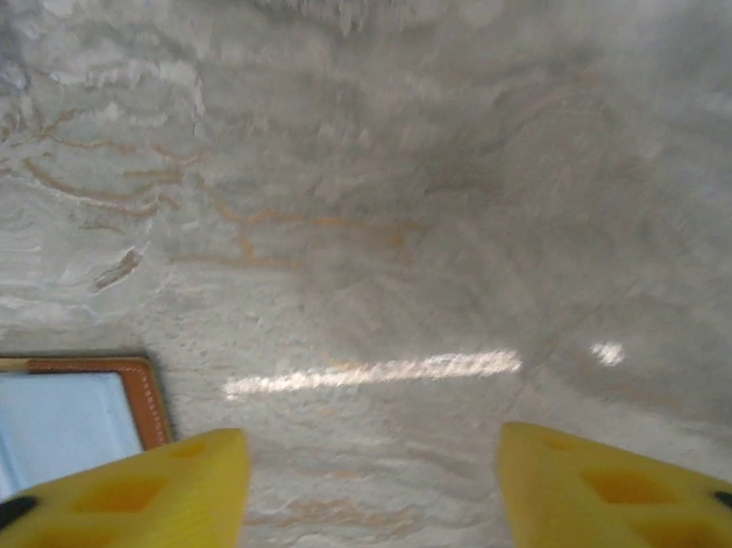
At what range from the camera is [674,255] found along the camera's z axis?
13.1 centimetres

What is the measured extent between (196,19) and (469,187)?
0.10m

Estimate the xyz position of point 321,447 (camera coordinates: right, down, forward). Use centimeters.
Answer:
(-1.7, 6.6, 17.3)

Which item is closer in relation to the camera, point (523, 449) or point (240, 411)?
point (523, 449)

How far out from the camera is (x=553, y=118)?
0.13 m

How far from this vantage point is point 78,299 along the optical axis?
175 mm

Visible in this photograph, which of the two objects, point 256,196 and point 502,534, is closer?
point 256,196

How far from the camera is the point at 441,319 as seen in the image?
5.89 inches

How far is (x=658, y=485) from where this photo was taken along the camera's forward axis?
66 millimetres

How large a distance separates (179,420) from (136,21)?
0.14m

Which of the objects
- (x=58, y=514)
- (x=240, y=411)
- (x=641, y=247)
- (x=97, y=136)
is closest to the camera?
(x=58, y=514)

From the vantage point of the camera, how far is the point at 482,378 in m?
0.15

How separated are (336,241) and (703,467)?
0.14m

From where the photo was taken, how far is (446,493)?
0.554 feet

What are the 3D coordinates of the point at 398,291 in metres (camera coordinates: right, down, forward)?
(0.011, 0.006, 0.150)

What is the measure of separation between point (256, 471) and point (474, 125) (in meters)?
0.15

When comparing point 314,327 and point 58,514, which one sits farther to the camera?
point 314,327

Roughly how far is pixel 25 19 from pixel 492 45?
0.15m

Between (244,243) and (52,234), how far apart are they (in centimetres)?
7.7

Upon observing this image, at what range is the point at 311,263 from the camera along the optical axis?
0.501 feet

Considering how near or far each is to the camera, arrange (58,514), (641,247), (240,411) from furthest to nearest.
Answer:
(240,411), (641,247), (58,514)

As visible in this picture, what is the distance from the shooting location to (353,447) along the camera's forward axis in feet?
0.56

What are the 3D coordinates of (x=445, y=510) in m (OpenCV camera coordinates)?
(0.030, 0.090, 0.171)
